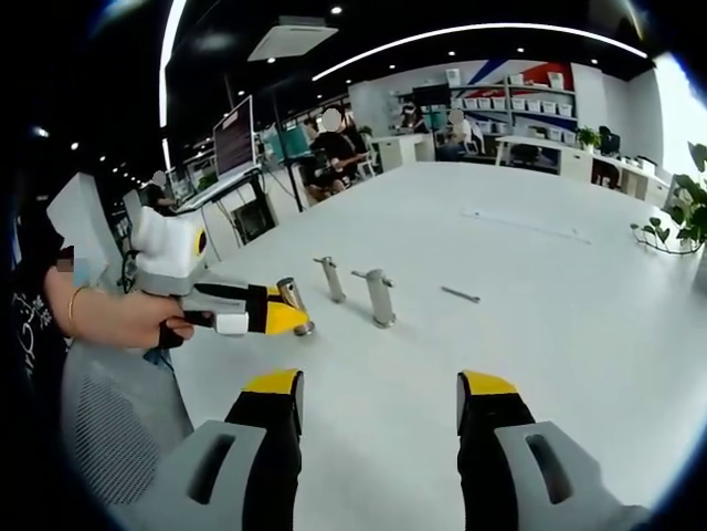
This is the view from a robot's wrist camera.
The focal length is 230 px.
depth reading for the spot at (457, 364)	19.6 centimetres
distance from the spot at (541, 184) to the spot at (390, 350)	75.6 centimetres
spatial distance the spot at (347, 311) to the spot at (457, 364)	14.7 centimetres
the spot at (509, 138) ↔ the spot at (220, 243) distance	353.1 centimetres
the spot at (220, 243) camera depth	164.9 centimetres
